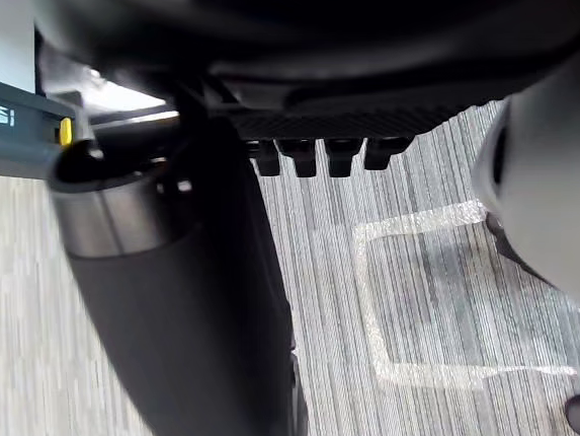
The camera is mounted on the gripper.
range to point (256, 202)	0.06 m.
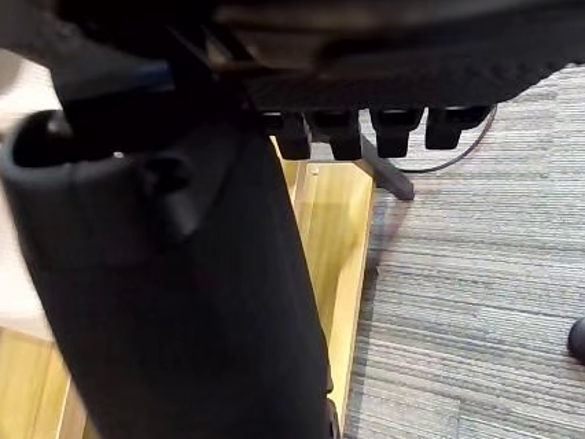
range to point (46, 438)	0.22 m.
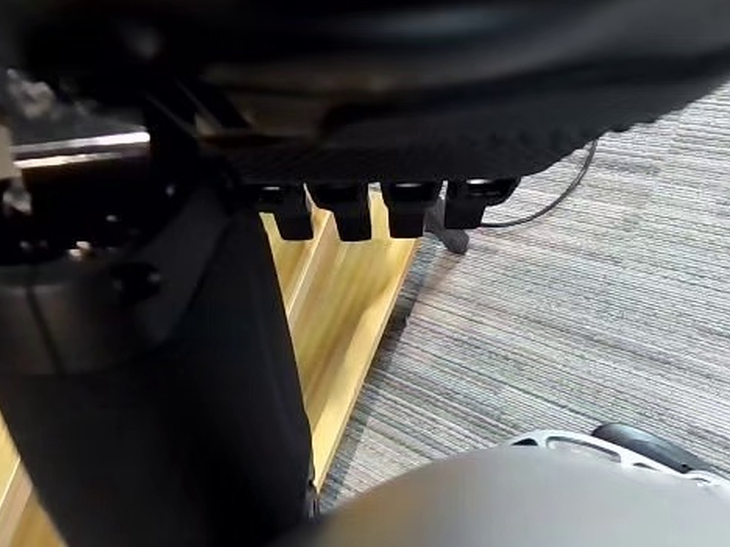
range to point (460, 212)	0.12 m.
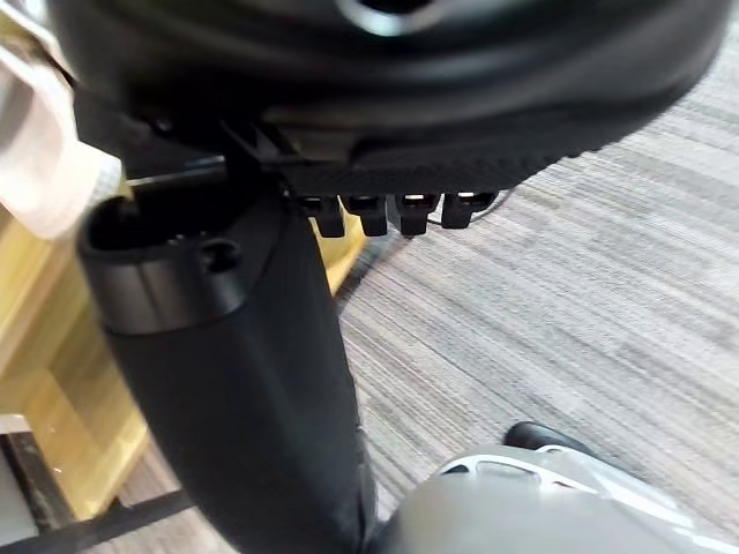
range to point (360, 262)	0.65 m.
